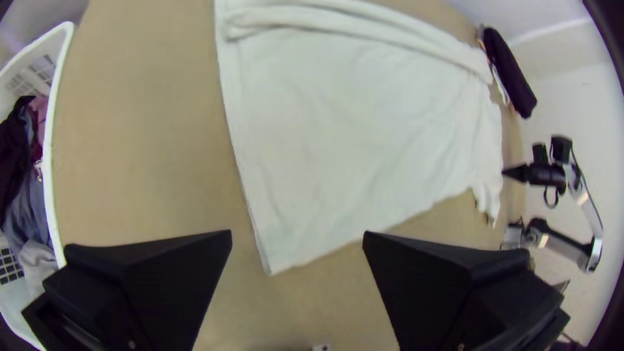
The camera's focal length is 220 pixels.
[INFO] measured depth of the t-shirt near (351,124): 258 mm
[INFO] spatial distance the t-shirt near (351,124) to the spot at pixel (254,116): 114 mm
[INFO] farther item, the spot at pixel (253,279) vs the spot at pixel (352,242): the spot at pixel (352,242)
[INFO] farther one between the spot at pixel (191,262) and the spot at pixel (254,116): the spot at pixel (254,116)
